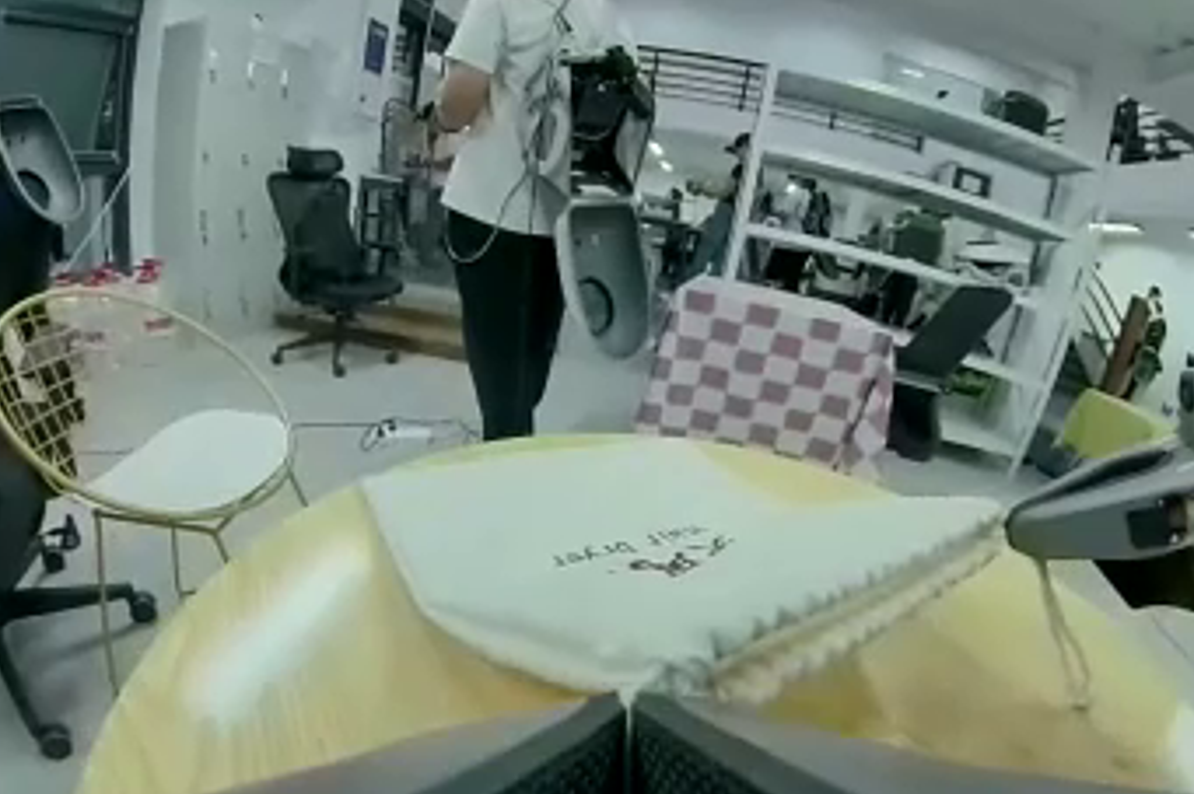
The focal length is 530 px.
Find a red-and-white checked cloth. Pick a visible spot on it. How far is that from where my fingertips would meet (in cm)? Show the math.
Where the fingertips would meet: at (656, 689), depth ≈ 11.0 cm
Red-and-white checked cloth: at (751, 369), depth ≈ 149.8 cm
Ahead = object depth − fingertip depth = 149.8 − 11.0 = 138.8 cm
Right of the fingertips ≈ 37.2 cm
Down from the fingertips ≈ -27.8 cm
Distance = √(ahead² + right² + down²) = √(138.8² + 37.2² + (-27.8)²) = 146.4 cm
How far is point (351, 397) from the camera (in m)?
2.321
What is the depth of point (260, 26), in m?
2.289
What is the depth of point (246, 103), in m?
2.427
